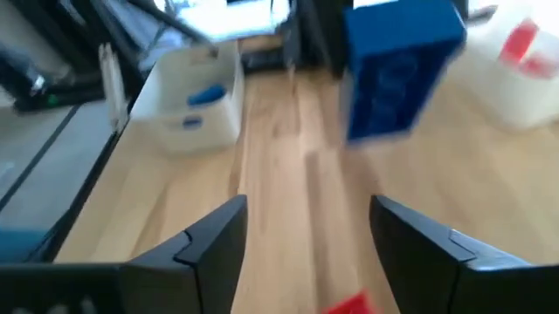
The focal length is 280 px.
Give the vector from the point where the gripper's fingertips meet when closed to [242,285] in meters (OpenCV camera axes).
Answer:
(-0.054, 0.110, 0.173)

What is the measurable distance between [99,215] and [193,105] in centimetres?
21.4

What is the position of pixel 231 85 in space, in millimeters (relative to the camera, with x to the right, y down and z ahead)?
(-99, -131, 510)

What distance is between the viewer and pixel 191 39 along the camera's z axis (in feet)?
1.64

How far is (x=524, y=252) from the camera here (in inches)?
10.11

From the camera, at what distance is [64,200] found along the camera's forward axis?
1445 mm

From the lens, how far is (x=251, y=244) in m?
0.31

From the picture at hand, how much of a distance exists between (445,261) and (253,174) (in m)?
0.33

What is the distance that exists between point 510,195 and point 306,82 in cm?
33.7

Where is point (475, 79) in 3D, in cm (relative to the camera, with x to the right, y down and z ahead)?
(26.0, -10.7, 38.3)

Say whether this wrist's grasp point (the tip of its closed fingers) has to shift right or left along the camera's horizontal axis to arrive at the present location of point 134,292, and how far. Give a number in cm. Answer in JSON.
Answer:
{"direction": "left", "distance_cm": 3.1}

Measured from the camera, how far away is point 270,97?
0.49 metres

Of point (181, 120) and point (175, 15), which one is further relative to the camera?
point (175, 15)

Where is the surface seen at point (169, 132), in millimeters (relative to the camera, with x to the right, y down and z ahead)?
(-159, -36, 387)

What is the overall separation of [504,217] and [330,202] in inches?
6.87

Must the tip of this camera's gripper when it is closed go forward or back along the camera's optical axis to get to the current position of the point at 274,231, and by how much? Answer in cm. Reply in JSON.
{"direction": "forward", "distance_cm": 20.7}

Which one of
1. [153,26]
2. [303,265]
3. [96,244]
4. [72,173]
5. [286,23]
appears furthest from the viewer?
[72,173]

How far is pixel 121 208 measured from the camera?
14.91 inches

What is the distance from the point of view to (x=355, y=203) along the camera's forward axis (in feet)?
1.06

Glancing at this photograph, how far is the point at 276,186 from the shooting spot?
35.9 cm

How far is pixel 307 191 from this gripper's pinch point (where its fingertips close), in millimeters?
238

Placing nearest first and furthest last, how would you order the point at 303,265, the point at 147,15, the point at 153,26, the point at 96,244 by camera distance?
the point at 303,265 < the point at 96,244 < the point at 147,15 < the point at 153,26

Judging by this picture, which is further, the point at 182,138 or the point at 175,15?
the point at 175,15

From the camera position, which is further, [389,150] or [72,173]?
[72,173]

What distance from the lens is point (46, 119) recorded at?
2.03 m

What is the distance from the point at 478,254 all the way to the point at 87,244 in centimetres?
41.6

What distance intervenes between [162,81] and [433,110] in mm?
434
